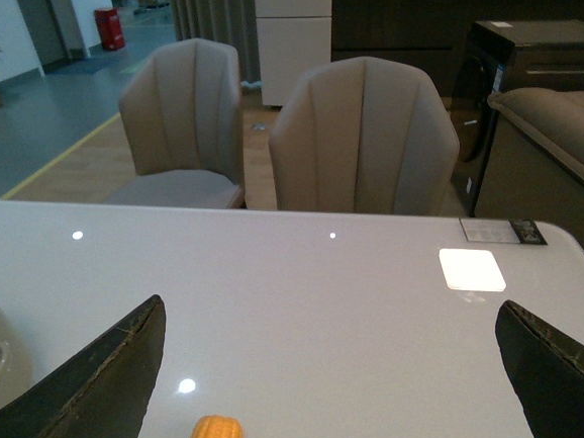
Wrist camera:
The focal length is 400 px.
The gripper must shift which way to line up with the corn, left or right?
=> left
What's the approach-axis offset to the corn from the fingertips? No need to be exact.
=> 150 mm
